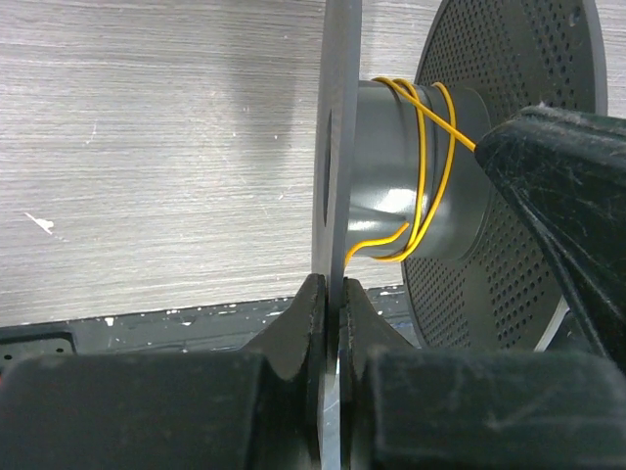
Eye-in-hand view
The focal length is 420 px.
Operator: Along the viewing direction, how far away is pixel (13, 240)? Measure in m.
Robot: 0.348
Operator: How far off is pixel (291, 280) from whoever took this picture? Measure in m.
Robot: 0.442
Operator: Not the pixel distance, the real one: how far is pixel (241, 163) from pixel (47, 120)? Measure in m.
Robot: 0.141
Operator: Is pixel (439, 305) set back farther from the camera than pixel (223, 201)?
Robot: No.
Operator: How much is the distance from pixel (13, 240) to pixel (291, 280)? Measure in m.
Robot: 0.241
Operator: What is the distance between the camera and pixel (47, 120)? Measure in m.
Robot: 0.312
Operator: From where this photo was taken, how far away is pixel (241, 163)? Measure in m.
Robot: 0.365
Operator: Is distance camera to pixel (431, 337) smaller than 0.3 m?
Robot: Yes.
